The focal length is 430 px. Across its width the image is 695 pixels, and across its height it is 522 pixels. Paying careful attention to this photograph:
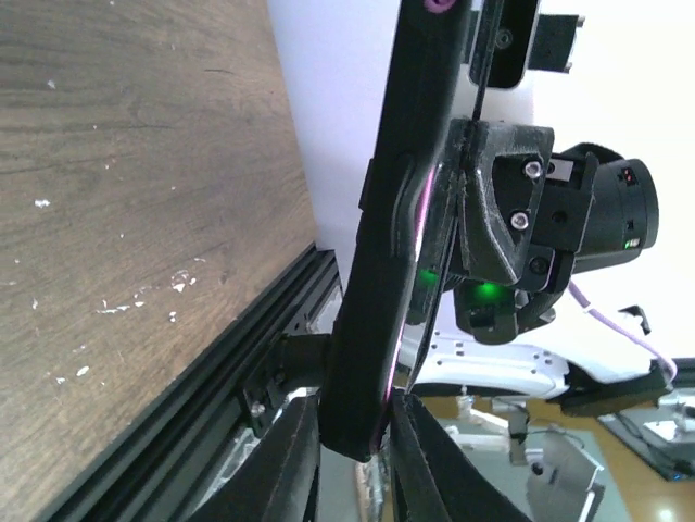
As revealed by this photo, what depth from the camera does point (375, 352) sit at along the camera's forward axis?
0.268 feet

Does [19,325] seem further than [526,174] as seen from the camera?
Yes

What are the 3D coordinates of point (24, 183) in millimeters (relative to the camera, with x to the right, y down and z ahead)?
(-188, -47, 242)

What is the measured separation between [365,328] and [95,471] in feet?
0.90

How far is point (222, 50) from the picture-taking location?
479mm

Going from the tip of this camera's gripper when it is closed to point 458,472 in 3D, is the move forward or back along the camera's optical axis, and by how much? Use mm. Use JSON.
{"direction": "back", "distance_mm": 36}

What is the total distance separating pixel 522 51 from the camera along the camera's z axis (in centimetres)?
18.4

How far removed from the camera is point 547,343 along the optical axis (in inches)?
15.49

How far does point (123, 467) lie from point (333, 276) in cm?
51.3

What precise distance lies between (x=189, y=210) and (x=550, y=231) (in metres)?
0.31

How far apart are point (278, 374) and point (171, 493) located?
181mm

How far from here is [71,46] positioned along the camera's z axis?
0.930 ft

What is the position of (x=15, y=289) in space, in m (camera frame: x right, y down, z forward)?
(-0.184, 0.014, 0.230)

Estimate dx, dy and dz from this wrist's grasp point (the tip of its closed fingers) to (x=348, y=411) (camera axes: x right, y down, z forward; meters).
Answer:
(-0.001, -0.005, -0.010)

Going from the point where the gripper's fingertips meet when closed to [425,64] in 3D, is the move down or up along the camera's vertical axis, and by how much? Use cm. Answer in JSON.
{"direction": "up", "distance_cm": 6.7}

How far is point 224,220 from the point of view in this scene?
1.463 feet

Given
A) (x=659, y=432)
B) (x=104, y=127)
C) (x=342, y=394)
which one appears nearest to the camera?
(x=342, y=394)

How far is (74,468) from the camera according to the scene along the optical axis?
0.25 metres

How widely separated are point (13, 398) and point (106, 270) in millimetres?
96

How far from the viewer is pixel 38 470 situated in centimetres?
23.1

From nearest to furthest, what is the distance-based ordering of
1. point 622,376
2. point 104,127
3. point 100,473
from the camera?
point 100,473
point 104,127
point 622,376

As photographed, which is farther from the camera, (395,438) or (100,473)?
(100,473)

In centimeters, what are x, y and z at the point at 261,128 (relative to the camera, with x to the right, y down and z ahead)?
(-11.9, -17.8, 55.8)

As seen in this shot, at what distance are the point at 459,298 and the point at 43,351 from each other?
0.27 m

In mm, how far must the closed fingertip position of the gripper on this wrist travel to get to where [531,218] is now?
118

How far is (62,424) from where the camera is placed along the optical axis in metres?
0.25

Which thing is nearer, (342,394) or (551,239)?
(342,394)
